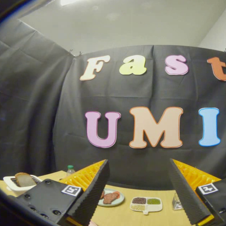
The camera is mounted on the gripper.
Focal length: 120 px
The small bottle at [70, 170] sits 53.6 centimetres from the camera.
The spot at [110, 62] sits 105.5 centimetres from the camera.
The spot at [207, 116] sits 62.6 centimetres from the camera.
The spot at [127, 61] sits 98.9 centimetres from the camera.
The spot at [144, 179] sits 68.2 centimetres from the camera.
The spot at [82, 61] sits 122.8 centimetres from the camera.
